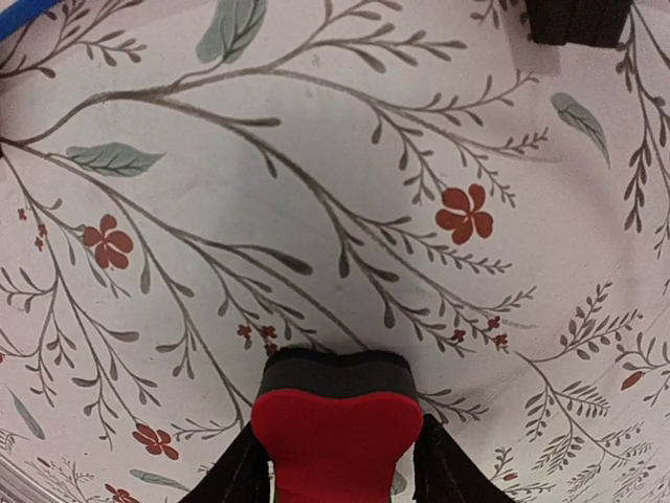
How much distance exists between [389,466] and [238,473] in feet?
0.118

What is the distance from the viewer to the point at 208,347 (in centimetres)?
8.8

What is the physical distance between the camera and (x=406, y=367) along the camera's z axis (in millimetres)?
83

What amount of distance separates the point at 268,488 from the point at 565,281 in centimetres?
9.9

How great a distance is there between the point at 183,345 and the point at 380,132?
0.073m

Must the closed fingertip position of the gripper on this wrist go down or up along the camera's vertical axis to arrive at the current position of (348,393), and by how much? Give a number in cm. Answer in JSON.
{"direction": "up", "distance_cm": 2.2}

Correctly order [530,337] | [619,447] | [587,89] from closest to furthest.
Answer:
[587,89], [530,337], [619,447]

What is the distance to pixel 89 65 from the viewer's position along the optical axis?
0.064m

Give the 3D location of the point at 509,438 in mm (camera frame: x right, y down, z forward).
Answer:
(59, 65, 101)

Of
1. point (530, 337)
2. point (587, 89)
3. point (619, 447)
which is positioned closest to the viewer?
point (587, 89)

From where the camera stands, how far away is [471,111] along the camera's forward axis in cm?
6.9

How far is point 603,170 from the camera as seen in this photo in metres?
0.072

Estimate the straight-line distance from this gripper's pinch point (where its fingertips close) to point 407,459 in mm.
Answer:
30

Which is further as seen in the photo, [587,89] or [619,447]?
[619,447]

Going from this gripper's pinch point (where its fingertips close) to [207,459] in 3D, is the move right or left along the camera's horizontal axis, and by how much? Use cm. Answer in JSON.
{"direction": "left", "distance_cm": 4.6}

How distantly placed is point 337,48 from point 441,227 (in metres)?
0.045

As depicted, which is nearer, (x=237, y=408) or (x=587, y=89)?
(x=587, y=89)

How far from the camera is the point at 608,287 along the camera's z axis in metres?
0.083

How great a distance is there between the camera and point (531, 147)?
0.233ft

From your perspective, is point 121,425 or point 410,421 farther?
point 121,425

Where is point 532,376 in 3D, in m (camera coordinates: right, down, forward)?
(0.059, 0.038, 0.092)

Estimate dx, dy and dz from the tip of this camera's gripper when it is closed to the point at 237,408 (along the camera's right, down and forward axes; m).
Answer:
(-0.031, -0.006, 0.002)

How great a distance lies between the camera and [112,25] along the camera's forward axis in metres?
0.061

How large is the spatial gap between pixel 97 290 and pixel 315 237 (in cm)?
6.3

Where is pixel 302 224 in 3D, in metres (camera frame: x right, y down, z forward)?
(-0.008, -0.005, 0.077)

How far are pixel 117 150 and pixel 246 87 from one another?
35mm

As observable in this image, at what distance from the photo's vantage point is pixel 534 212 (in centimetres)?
7.6
